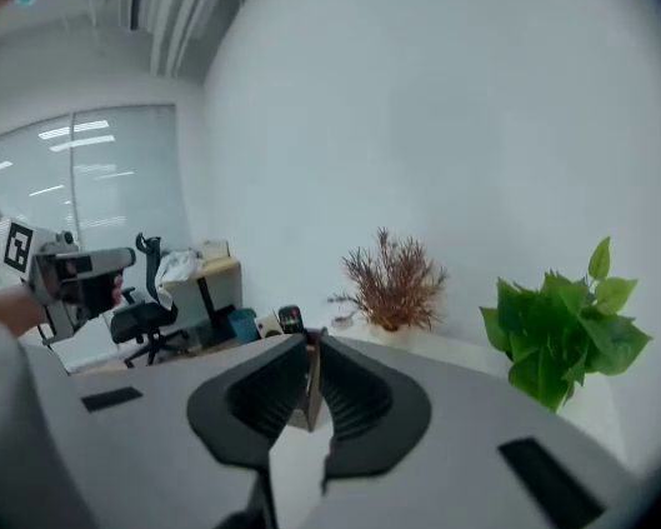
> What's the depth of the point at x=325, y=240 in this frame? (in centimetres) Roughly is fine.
66
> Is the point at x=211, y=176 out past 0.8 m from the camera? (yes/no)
yes
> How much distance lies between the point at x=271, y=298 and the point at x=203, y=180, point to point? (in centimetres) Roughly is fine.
149
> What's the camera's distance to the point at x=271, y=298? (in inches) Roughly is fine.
44
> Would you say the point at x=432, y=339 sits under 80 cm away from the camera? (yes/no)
yes
